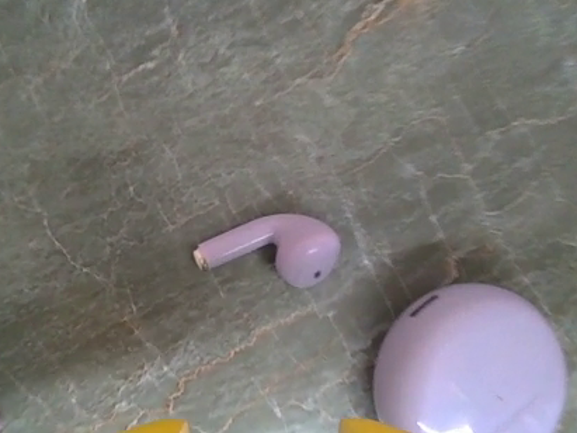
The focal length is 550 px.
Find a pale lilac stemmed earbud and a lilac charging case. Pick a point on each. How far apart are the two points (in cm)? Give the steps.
Pale lilac stemmed earbud: pixel (308, 245), depth ≈ 12.3 cm
Lilac charging case: pixel (469, 369), depth ≈ 12.7 cm
Difference across the image ≈ 4.7 cm
Depth difference = 12.7 - 12.3 = 0.4 cm
Straight-line distance = sqrt(difference across the image^2 + depth difference^2) = sqrt(4.7^2 + 0.4^2) = 4.7 cm
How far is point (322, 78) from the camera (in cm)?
13.3
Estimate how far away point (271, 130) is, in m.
0.13
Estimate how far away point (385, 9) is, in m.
0.14
